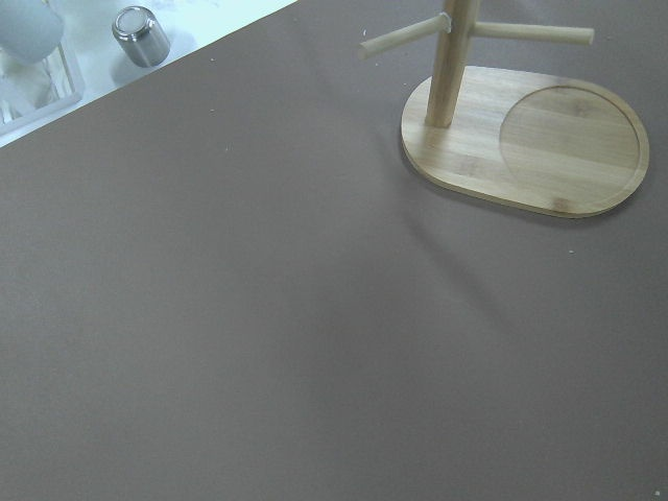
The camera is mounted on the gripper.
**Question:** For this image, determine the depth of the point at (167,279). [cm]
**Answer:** 43.6

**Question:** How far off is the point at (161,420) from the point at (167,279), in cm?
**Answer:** 12.0

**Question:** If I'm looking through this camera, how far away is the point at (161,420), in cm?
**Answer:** 39.6

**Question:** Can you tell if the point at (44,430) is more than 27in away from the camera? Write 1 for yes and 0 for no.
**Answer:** 0

